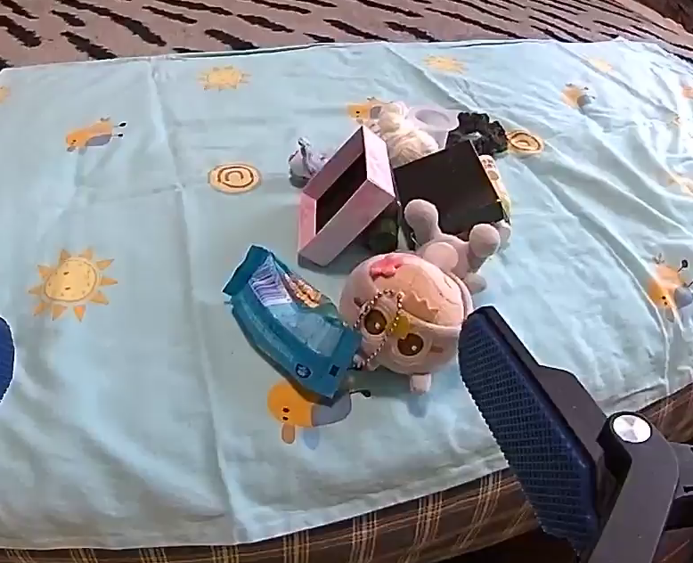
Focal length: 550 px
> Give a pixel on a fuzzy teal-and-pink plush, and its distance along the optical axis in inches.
No fuzzy teal-and-pink plush in this image
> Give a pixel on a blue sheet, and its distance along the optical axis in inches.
[150, 211], 16 in
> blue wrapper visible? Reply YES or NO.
YES
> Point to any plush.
[404, 314]
